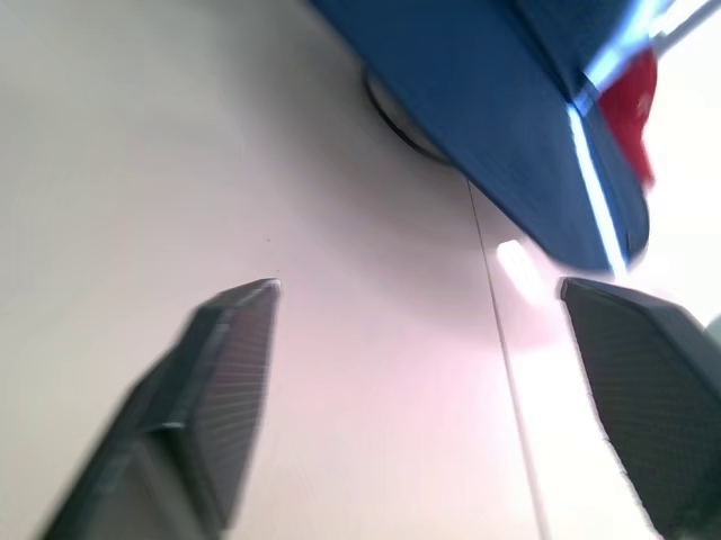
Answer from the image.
Q: Distance of the surface at (x=681, y=318) from the lens?
A: 7.1 centimeters
Q: Camera-to-surface at (x=598, y=325) range?
A: 8.6 centimeters
Q: The surface at (x=205, y=356) and the surface at (x=506, y=363): which of them is farther from the lens?
A: the surface at (x=506, y=363)
Q: Which is farther from the spot the photo was taken from, the surface at (x=523, y=456) or the surface at (x=213, y=351)?
A: the surface at (x=523, y=456)
Q: Straight-line distance, the surface at (x=217, y=504) to the surface at (x=506, y=363)?
A: 24.6 centimeters
